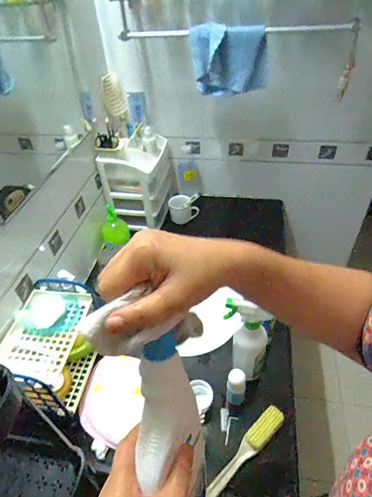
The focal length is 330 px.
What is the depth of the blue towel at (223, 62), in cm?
88.6
